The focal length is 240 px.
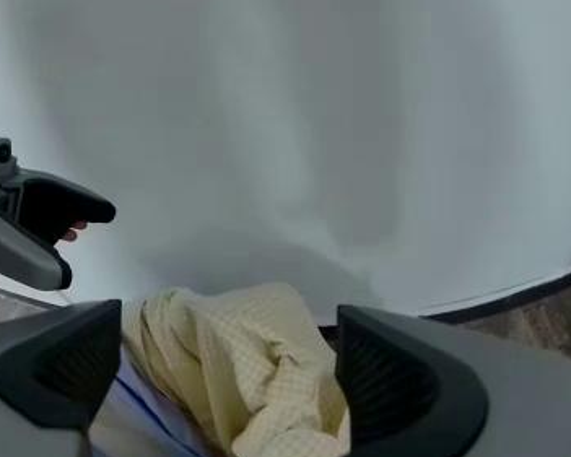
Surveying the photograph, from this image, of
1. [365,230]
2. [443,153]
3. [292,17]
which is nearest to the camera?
[292,17]

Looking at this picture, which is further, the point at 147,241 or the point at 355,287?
the point at 355,287

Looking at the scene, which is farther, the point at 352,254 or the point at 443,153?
the point at 352,254

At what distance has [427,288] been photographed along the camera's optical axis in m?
0.473

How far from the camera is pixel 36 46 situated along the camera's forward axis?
15.7 centimetres

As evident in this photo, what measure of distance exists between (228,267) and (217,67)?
0.323 m

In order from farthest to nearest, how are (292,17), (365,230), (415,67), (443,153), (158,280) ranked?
(158,280) → (365,230) → (443,153) → (415,67) → (292,17)

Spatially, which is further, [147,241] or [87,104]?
[147,241]

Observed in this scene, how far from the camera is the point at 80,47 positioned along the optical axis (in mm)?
172

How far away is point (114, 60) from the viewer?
19.0cm

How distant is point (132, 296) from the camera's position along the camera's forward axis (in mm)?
524

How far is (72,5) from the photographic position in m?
0.137

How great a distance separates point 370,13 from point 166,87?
8.82 inches

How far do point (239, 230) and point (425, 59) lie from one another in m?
0.320

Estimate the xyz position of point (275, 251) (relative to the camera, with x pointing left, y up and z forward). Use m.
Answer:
(0.015, -0.037, 0.402)

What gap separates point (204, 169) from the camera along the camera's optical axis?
0.965 ft

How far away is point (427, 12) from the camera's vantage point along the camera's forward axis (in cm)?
17.5

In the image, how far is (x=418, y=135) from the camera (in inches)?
10.52

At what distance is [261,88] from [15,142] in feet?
1.439

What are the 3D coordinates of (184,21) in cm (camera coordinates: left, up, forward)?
(9.1, 20.1, 17.3)

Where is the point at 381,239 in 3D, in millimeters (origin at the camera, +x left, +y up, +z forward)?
(-148, -20, 384)

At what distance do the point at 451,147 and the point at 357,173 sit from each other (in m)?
0.123

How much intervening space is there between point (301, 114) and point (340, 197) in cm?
12.6
